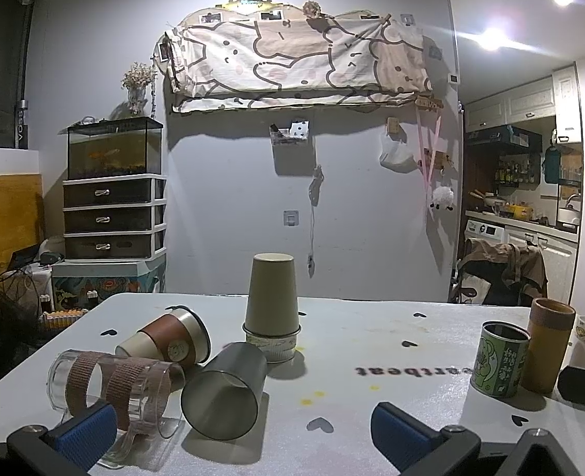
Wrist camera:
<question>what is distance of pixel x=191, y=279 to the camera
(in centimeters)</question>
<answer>140.3</answer>
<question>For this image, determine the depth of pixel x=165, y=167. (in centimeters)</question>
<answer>135.0</answer>
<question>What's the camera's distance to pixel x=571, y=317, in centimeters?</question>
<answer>41.1</answer>
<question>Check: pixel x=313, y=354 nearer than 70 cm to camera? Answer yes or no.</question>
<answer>Yes.</answer>
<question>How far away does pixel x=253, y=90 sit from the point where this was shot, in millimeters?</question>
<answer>1289</answer>
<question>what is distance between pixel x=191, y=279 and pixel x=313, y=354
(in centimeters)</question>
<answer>95.9</answer>
